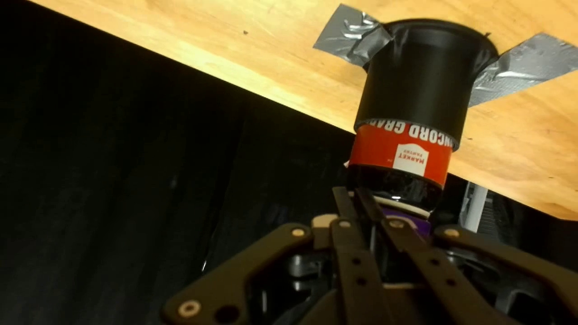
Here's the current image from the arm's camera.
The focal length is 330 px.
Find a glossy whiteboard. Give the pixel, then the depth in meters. The camera can't see the glossy whiteboard from here.
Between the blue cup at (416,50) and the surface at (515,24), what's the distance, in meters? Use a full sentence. I can't answer that: there isn't a blue cup in the photo.
